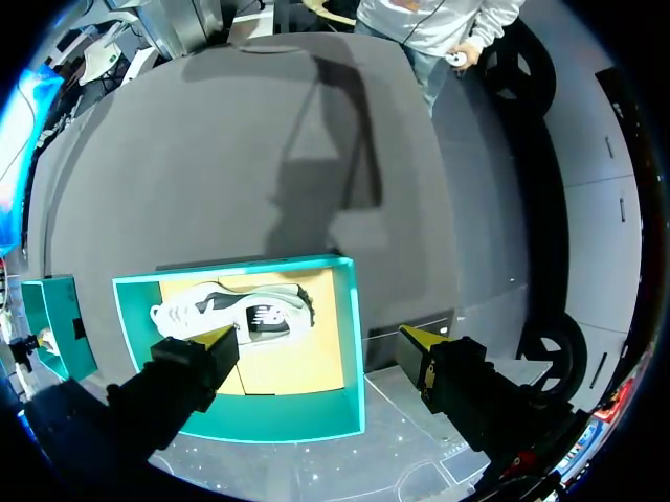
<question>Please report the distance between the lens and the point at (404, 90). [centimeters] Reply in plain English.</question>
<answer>In this image, the depth of the point at (404, 90) is roughly 42.2 cm.</answer>
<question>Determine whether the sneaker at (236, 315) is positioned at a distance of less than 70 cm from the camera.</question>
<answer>yes</answer>
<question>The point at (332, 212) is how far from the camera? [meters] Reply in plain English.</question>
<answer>The distance from the camera to the point at (332, 212) is 0.404 m.</answer>
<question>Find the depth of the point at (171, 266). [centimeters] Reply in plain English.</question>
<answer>From where the picture was taken, the point at (171, 266) is about 36.4 cm away.</answer>
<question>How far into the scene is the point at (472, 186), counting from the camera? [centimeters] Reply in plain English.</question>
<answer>The point at (472, 186) appears at a camera distance of 128.8 cm.</answer>
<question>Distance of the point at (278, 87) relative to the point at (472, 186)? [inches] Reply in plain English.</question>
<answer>The point at (472, 186) and the point at (278, 87) sit about 57.4 in from each other.</answer>
